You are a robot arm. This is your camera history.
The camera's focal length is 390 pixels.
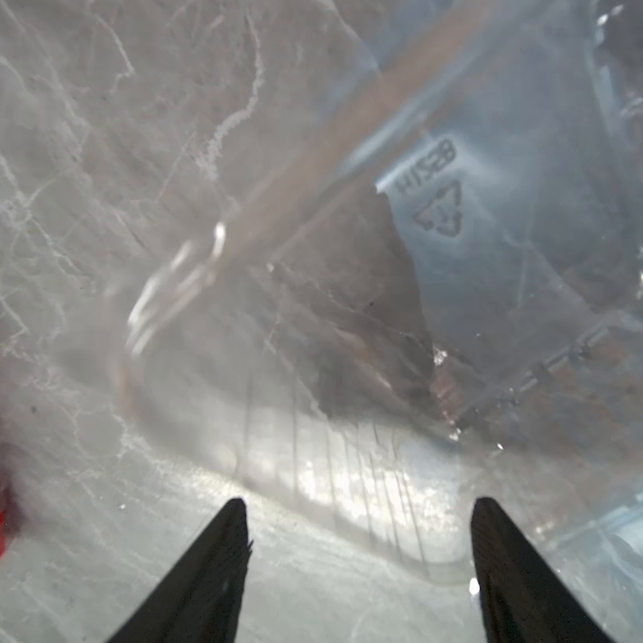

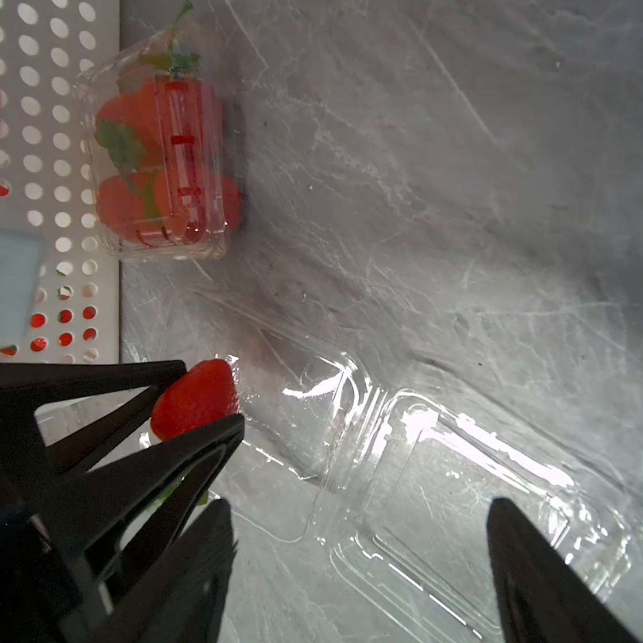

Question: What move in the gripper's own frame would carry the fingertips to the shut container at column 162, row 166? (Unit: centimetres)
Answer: left: 9.9 centimetres / up: 5.8 centimetres / forward: 13.3 centimetres

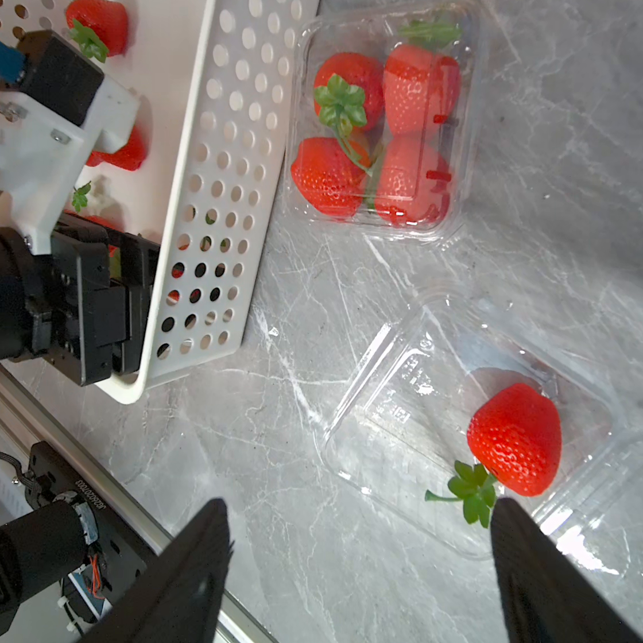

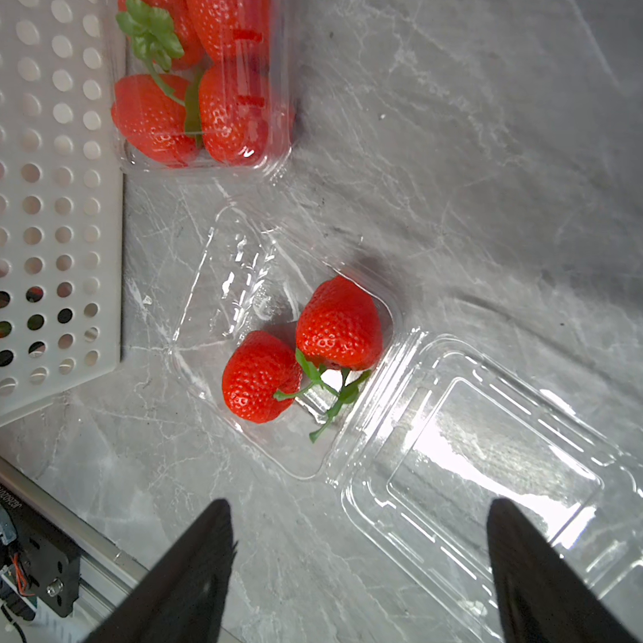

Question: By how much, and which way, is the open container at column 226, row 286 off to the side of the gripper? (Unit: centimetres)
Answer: left: 7.9 centimetres

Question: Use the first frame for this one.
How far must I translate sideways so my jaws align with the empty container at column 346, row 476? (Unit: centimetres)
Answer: left: 0.6 centimetres

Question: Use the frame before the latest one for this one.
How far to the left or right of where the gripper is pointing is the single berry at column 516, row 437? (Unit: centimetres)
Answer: right: 6.5 centimetres

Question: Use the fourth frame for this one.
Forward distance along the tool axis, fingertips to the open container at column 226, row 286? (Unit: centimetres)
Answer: approx. 14.0 centimetres

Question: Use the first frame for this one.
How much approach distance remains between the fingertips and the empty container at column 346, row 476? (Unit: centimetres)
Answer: approx. 2.4 centimetres

